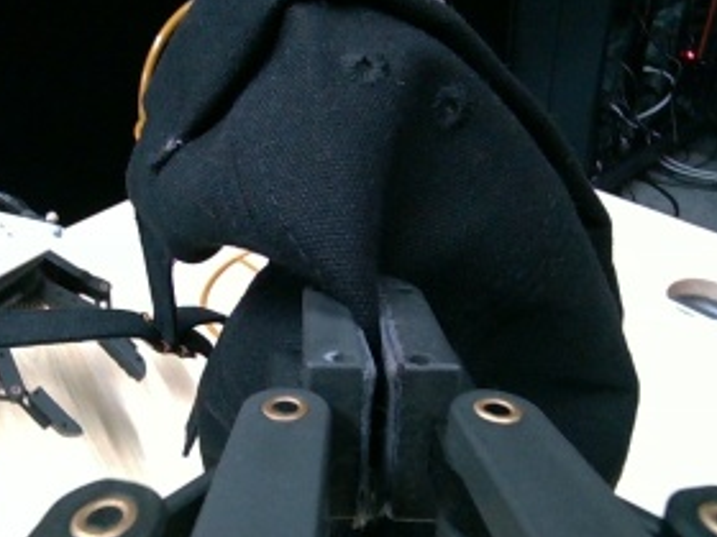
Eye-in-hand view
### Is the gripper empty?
No, the gripper is holding black fabric between its fingers.

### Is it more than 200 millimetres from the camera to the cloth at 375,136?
No

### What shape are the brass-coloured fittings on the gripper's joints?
Round, like rings

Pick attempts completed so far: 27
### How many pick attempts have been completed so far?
27 pick attempts have been completed so far.

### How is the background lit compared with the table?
Much darker than the table

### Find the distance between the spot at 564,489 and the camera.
58 millimetres

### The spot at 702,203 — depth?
1690 millimetres

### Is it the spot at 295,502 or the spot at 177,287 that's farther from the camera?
The spot at 177,287

